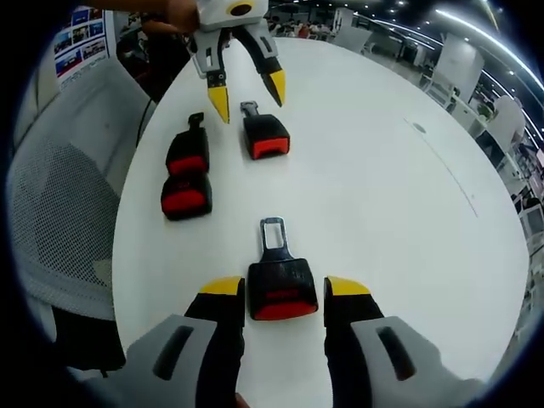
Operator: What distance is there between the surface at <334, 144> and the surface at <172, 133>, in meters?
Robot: 0.27 m
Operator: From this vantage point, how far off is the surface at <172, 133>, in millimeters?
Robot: 253 mm
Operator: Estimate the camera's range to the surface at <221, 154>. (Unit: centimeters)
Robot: 23 cm
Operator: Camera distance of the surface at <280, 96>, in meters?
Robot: 0.21 m
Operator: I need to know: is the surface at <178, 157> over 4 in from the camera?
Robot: yes
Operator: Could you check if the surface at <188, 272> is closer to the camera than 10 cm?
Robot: no
